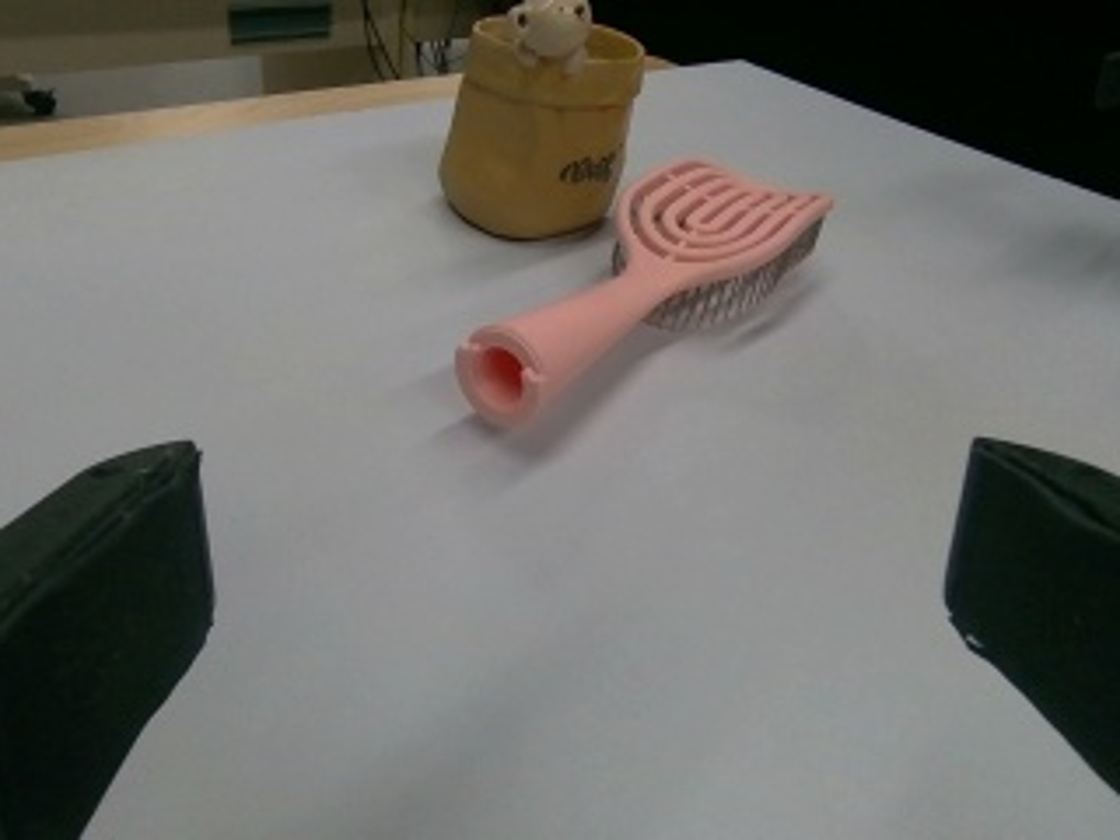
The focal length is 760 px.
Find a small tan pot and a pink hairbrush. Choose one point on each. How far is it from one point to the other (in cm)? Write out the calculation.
Small tan pot: pixel (540, 120), depth: about 30.6 cm
Pink hairbrush: pixel (715, 232), depth: about 30.0 cm
Difference in the image plane: about 8.3 cm
Depth difference = 30.6 - 30.0 = 0.6 cm
Distance = sqrt(difference in the image plane^2 + depth difference^2) = sqrt(8.3^2 + 0.6^2) = 8.3 cm
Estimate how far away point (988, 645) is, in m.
0.083
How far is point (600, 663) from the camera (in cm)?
17.6
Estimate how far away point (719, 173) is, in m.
0.351
